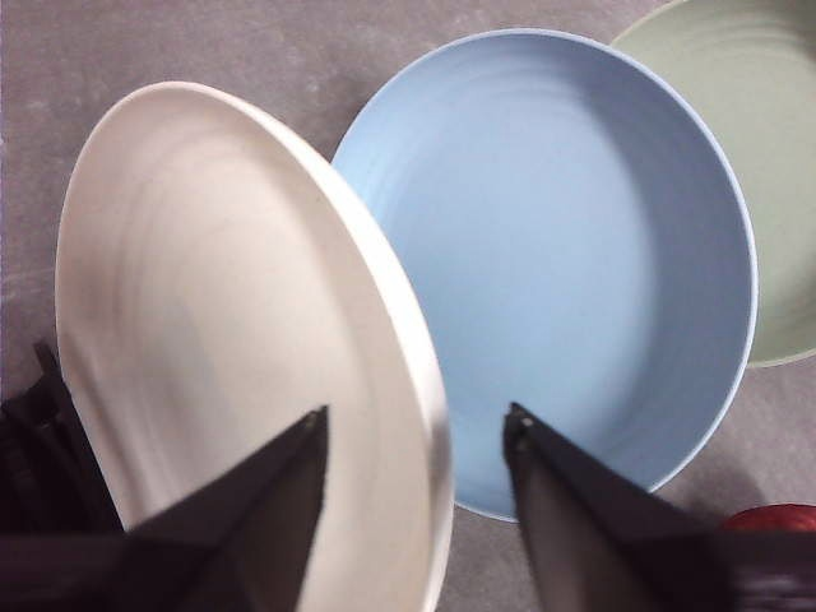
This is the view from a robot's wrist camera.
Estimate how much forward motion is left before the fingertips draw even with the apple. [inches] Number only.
5.1

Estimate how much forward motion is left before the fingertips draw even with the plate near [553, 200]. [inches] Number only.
5.1

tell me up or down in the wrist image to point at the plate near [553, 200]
up

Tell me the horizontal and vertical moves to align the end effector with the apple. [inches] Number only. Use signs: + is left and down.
-7.6, 5.4

